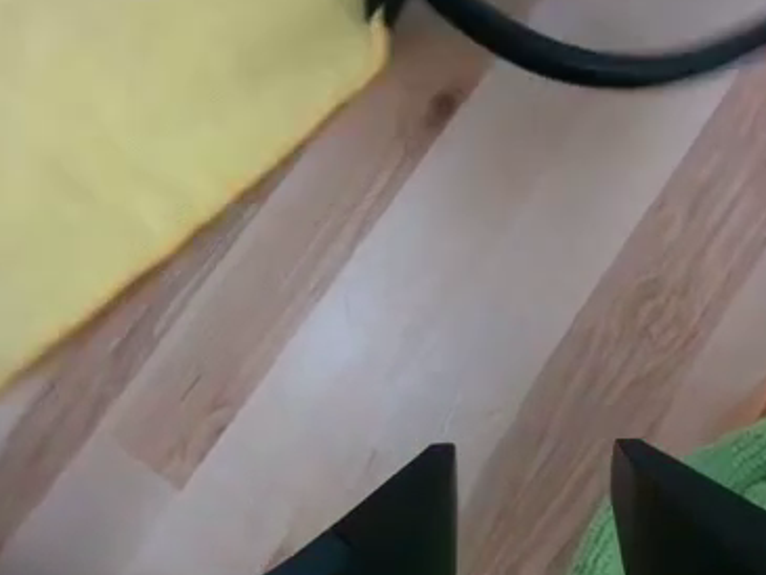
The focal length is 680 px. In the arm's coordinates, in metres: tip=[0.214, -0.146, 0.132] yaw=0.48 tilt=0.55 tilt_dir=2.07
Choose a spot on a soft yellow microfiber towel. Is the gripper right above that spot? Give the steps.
Soft yellow microfiber towel: pixel (45, 112)
Where the gripper would land: (502, 484)
Offset right in the image ≈ -0.196 m
Offset up in the image ≈ 0.157 m
Image right, in the arm's axes = (cos(yaw), sin(yaw)) = (cos(0.48), sin(0.48)) = (0.887, 0.462)
Image up, in the arm's axes = (-sin(yaw), cos(yaw)) = (-0.462, 0.887)
Move = offset right · image right + offset up · image up = -0.196 · (0.887, 0.462) + 0.157 · (-0.462, 0.887) = (-0.246, 0.049) m
Goal = tip + move = (0.214, -0.146) + (-0.246, 0.049) = (-0.032, -0.097) m
Distance to move = √((-0.246)² + 0.049²) = 0.251 m
Lined up (within 0.02 m)? 0.251 ≥ 0.02, so no
